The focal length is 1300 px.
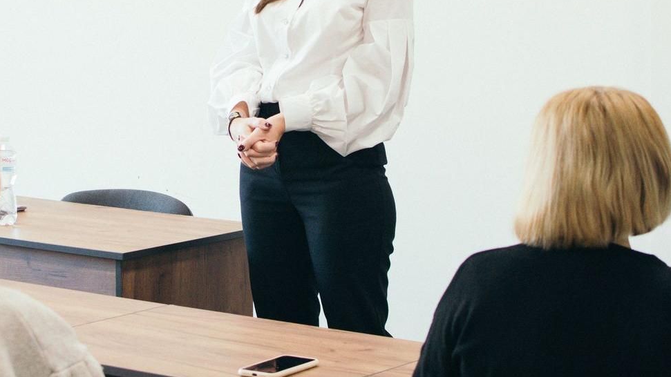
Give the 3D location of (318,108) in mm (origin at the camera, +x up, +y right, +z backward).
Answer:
(173, -36, -2813)

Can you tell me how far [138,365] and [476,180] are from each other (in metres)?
1.96

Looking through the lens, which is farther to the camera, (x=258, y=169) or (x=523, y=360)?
(x=258, y=169)

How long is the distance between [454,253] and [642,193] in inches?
92.7

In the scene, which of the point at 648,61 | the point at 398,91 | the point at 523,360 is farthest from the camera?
the point at 648,61

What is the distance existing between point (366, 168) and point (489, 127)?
1.18 meters

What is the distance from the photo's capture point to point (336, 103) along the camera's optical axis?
2817mm

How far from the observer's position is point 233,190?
14.8ft

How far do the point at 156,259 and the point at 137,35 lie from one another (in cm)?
158

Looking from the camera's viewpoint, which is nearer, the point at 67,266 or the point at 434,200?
the point at 67,266

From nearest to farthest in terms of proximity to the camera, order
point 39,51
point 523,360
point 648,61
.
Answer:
point 523,360 < point 648,61 < point 39,51

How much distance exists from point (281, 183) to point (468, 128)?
1277 mm

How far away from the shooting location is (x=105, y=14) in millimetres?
4730

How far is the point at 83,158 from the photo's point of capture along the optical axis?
4.86m

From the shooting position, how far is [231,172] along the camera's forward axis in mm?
4518

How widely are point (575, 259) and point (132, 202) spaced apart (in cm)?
251

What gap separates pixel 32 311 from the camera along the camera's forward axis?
1903 mm

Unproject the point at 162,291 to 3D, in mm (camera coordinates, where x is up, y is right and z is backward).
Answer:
(-265, -446, -3343)

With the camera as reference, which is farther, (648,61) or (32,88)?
(32,88)

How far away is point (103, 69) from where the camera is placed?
4768mm

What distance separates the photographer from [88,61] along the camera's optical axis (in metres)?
4.80

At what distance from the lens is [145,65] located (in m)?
4.67

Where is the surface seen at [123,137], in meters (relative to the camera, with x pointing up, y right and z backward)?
(0.19, -0.79, -4.76)
